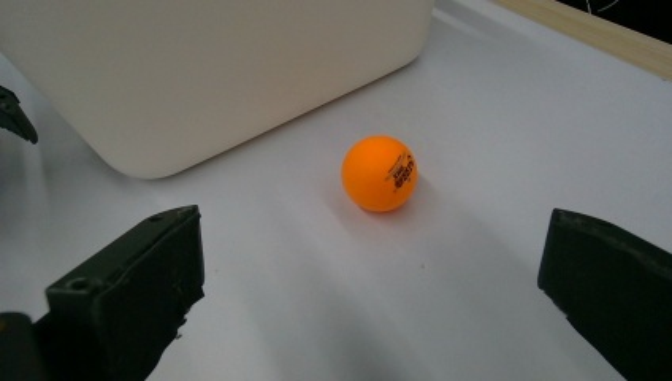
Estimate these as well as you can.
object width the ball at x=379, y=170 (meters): 0.039
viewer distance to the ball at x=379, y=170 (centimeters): 16.8
